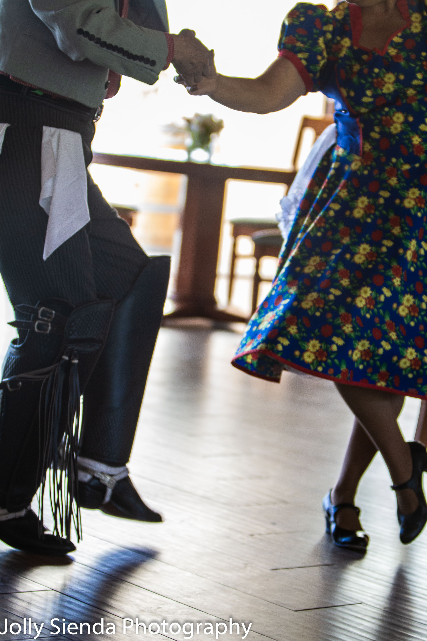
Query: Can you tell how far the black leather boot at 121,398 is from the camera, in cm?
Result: Approx. 230.7 cm
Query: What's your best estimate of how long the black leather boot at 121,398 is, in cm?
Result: Approx. 52.0 cm
